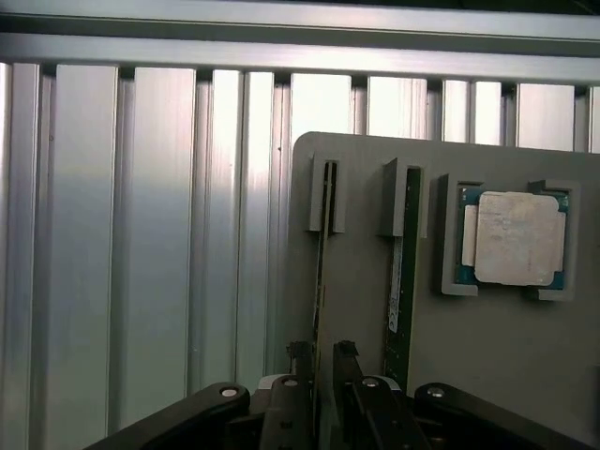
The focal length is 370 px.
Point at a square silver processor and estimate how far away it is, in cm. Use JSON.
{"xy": [519, 225], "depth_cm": 17.1}
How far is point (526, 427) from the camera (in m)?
0.082
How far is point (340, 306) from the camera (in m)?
0.182
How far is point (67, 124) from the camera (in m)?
0.186
